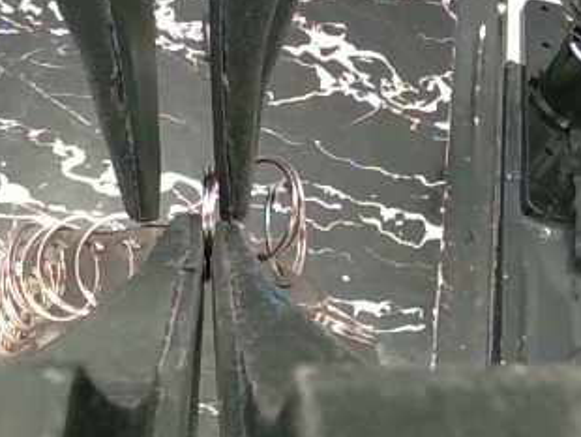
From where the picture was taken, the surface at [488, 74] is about 54.4cm away.
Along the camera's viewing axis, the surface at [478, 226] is 47.5cm out.
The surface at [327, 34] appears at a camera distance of 53.0cm.
